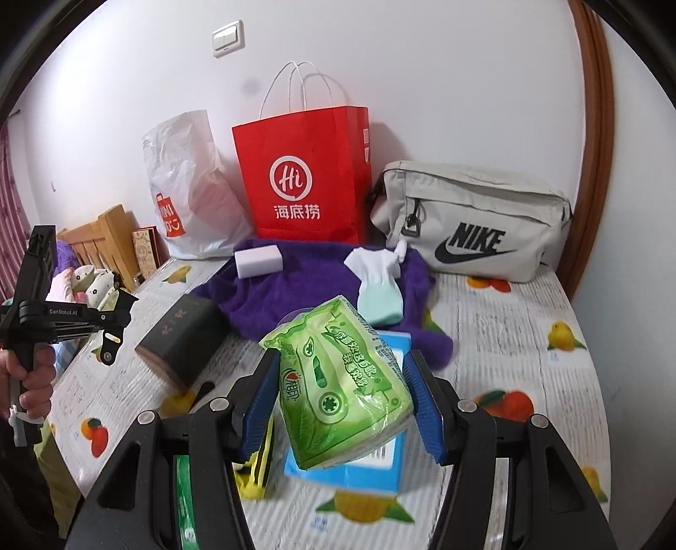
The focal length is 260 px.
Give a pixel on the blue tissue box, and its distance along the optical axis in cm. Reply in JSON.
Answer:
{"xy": [350, 469], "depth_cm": 15.9}

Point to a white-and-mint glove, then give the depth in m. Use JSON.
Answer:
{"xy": [378, 288], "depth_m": 0.345}

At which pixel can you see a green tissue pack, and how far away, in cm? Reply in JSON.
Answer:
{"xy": [338, 389], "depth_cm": 10.0}

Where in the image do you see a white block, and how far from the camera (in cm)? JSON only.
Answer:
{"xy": [257, 262], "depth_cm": 42.9}

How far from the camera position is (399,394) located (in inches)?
3.63

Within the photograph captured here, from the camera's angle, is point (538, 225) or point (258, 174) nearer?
point (538, 225)

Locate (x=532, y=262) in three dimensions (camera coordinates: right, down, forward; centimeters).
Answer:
(32.9, -4.3, 36.7)

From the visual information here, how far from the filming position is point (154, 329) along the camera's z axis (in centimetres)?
28.2

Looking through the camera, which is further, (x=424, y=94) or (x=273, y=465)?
(x=424, y=94)

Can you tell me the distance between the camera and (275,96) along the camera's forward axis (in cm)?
44.0

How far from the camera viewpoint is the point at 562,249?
46.0 cm

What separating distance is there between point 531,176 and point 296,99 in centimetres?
51.2

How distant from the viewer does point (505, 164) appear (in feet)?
1.348

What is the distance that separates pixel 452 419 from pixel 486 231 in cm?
37.6

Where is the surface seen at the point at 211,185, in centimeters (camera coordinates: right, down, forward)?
(-26.7, -20.6, 44.9)

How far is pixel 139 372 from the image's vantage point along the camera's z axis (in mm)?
295

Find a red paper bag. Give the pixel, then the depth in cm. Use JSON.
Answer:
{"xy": [302, 177], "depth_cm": 41.9}

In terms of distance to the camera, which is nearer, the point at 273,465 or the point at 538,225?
the point at 273,465

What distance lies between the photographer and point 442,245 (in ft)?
1.306

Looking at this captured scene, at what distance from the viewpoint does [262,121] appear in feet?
1.221

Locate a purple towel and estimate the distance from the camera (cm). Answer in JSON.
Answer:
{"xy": [312, 279], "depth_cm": 44.0}

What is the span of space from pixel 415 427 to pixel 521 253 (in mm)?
325

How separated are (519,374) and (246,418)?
0.321 meters
